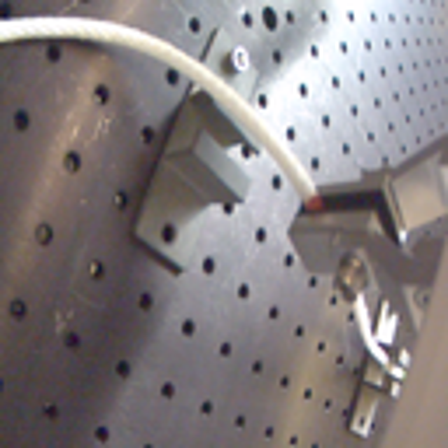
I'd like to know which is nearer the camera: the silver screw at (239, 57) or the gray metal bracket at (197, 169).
gray metal bracket
